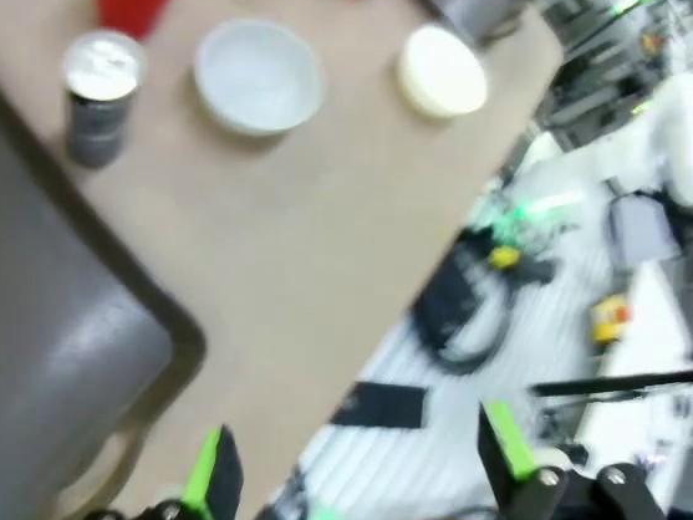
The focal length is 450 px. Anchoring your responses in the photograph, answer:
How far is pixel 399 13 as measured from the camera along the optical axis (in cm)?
53.2

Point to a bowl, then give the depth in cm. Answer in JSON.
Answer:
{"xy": [258, 75], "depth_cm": 40.0}

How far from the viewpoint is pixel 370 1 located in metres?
0.51

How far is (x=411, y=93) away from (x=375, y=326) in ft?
0.86

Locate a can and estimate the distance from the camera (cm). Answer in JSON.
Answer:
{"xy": [102, 95], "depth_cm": 22.7}

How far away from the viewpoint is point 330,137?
0.44 metres

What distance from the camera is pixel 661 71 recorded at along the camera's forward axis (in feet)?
5.36

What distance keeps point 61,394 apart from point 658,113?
0.85m

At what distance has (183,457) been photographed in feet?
1.04

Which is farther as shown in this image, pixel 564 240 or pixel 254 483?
pixel 564 240

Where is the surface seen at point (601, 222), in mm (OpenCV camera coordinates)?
(510, -74, 802)

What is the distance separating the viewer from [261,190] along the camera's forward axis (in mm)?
394

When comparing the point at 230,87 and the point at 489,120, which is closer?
the point at 230,87

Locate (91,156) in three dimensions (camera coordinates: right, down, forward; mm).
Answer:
(-192, -78, 297)

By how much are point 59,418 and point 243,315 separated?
17.2 centimetres

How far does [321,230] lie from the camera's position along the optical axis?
0.42 metres

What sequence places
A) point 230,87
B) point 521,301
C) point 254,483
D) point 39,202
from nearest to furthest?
point 39,202, point 254,483, point 230,87, point 521,301

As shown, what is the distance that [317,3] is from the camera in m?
0.47

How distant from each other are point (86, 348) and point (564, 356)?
0.82m
